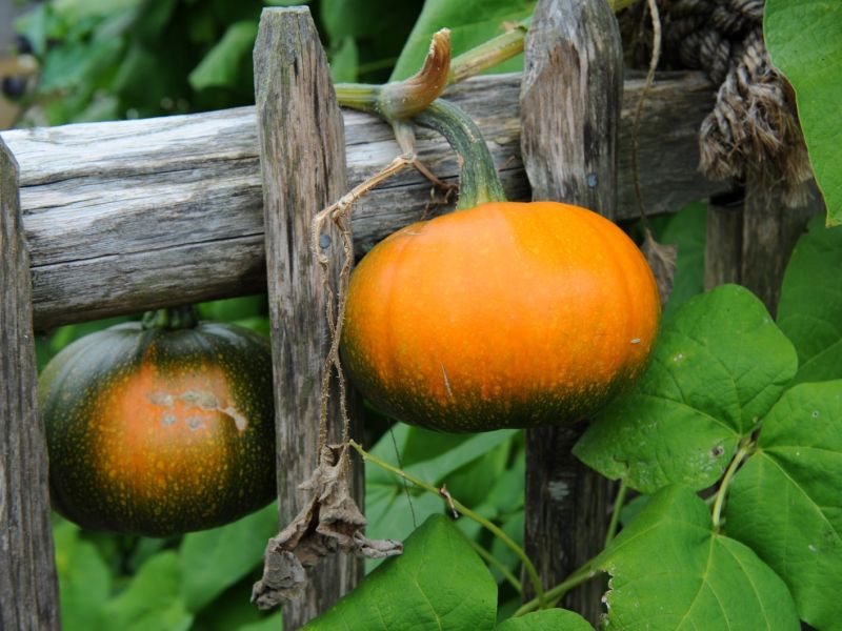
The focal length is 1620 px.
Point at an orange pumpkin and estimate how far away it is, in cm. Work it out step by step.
Pixel: (500, 319)
Edges: (342, 338), (655, 297)
Span in pixels = √((655 - 342)² + (338 - 297)²) = 316 px
True span ≈ 19.3 cm
Distance = focal length × true span / span in pixels = 1620 × 19.3 / 316 = 98.9 cm
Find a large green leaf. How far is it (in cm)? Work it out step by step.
Pixel: (694, 394)
Edges: (618, 476), (767, 312)
Span in pixels = √((767 - 618)² + (476 - 312)²) = 222 px
True span ≈ 14.8 cm
Distance = focal length × true span / span in pixels = 1620 × 14.8 / 222 = 108.0 cm
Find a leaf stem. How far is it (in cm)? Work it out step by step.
Pixel: (466, 513)
Edges: (351, 440), (544, 597)
Span in pixels = √((544 - 351)² + (597 - 440)²) = 249 px
True span ≈ 16.7 cm
Distance = focal length × true span / span in pixels = 1620 × 16.7 / 249 = 108.7 cm
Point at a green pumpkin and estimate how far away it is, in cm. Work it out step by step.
Pixel: (160, 426)
Edges: (48, 451), (272, 401)
Span in pixels = √((272 - 48)² + (451 - 401)²) = 230 px
True span ≈ 15.5 cm
Distance = focal length × true span / span in pixels = 1620 × 15.5 / 230 = 109.2 cm
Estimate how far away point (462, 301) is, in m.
0.975
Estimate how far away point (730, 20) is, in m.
1.188
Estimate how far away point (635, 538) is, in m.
1.006
